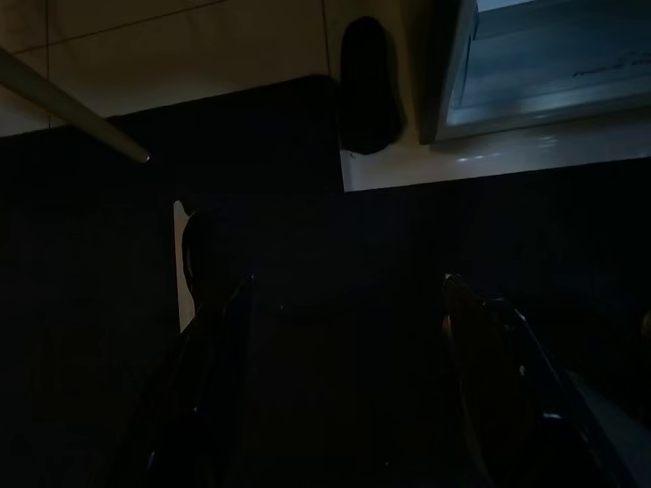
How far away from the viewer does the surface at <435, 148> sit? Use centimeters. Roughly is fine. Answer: 60
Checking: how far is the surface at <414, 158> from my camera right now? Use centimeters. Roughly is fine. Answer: 60
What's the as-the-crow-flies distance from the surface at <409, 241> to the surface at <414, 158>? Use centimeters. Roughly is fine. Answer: 12
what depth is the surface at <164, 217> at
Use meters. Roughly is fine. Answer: 0.64
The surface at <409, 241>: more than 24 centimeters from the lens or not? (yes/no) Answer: yes
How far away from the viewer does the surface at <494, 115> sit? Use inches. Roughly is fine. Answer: 20
